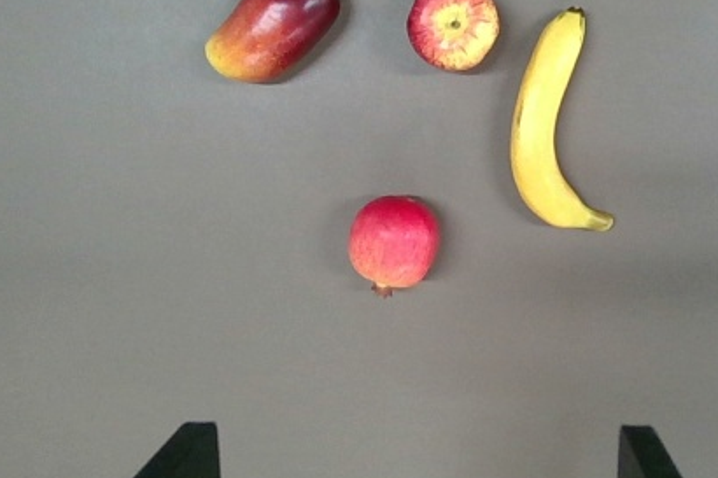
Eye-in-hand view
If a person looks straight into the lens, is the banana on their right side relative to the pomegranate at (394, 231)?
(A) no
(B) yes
(A) no
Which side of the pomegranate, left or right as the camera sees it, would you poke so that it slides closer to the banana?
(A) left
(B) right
(A) left
